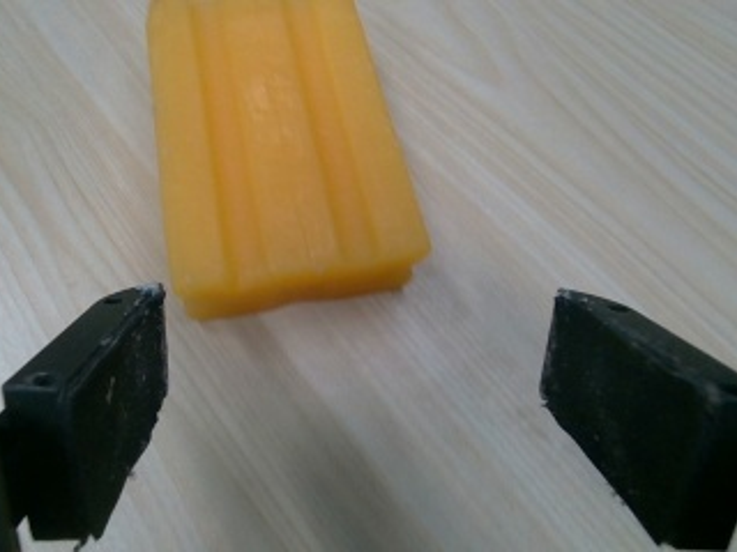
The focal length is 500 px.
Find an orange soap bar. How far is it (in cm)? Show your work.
Location: (293, 224)
Endpoints: (159, 162), (393, 135)
Span in pixels = sqrt((393 - 159)^2 + (162 - 135)^2) = 236 px
Physical span ≈ 7.0 cm
Depth = focal length * physical span / span in pixels = 500 * 7.0 / 236 = 14.8 cm
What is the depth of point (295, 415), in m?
0.149
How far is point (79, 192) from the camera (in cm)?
17.2
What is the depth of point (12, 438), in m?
0.062
